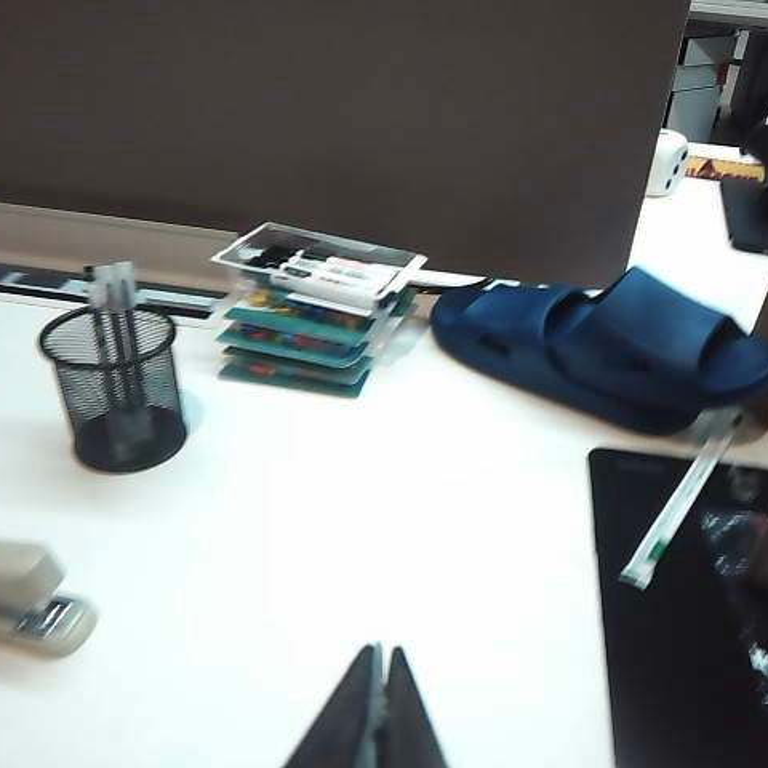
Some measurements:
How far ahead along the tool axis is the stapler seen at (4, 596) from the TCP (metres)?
0.210
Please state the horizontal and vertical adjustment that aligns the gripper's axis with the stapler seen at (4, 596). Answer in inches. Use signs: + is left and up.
[+9.4, -8.8]
